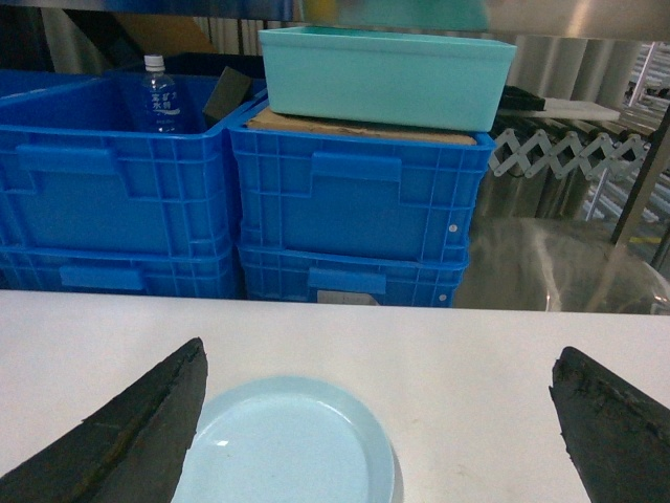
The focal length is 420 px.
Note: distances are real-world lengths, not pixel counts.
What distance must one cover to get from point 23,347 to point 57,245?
0.135m

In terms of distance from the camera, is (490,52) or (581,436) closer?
(581,436)

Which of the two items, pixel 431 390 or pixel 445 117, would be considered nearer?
pixel 431 390

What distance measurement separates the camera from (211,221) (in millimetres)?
506

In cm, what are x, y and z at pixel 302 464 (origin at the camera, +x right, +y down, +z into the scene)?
(-3.3, 16.8, 34.6)

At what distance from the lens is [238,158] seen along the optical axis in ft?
1.637

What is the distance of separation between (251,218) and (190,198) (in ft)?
0.268

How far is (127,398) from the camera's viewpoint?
0.249ft

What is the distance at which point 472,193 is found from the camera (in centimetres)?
50.8

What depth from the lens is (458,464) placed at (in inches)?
13.96

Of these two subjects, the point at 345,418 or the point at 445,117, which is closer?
the point at 345,418

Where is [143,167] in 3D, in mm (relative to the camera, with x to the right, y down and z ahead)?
(-220, -105, 465)

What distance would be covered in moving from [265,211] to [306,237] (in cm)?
6.2

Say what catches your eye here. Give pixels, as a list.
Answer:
- white zigzag lattice (565,152)

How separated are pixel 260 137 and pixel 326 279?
7.72 inches

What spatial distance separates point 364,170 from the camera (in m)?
0.481

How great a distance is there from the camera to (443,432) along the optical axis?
0.383 meters

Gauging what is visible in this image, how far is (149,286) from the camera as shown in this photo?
1.800ft
